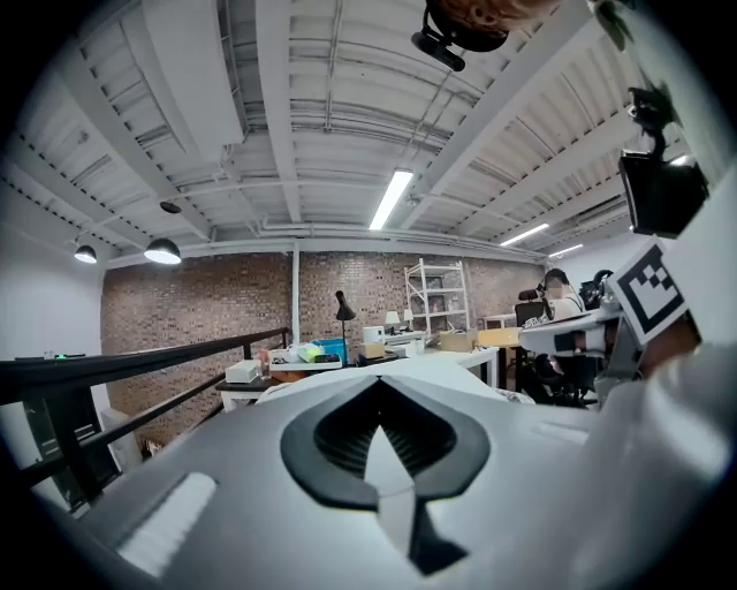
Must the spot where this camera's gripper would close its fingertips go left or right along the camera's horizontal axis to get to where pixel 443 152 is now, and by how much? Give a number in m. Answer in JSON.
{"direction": "right", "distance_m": 0.847}

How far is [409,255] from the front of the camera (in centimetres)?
368.6

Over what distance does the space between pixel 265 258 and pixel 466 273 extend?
4451mm

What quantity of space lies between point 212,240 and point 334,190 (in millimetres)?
2628

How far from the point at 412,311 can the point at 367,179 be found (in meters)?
2.49

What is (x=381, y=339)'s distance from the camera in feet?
5.13

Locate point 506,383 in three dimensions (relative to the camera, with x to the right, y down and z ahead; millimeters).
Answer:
(1261, 873, 1314)

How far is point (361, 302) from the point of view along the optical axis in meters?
3.25

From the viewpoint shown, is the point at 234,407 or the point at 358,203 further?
the point at 358,203

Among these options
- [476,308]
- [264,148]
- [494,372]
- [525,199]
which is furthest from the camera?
[476,308]

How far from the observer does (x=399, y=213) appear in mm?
3101

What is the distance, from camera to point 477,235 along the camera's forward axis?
4.09 metres

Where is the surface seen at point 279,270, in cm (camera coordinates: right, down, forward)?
(-172.0, -38.9, 296.8)

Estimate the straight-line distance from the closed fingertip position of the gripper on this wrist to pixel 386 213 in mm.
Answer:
2327

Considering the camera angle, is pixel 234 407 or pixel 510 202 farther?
pixel 510 202

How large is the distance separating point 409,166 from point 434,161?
0.34 meters

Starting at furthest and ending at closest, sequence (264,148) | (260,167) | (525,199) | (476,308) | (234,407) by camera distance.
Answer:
(476,308), (525,199), (260,167), (264,148), (234,407)

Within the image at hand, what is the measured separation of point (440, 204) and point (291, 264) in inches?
115.97

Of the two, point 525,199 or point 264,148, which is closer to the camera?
point 264,148

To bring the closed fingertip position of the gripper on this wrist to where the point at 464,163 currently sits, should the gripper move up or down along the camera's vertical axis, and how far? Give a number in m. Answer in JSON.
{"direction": "up", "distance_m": 1.504}

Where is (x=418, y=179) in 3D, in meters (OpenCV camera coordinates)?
(0.674, -1.673, 2.303)

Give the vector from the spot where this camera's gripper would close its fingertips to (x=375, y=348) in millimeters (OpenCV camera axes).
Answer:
(8, 282, 887)

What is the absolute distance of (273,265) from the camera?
295.4 cm

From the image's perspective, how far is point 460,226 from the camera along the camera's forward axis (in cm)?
362.6

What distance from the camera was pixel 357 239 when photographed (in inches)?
134.63

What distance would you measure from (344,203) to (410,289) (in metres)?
2.06

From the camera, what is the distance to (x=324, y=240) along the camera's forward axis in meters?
3.24
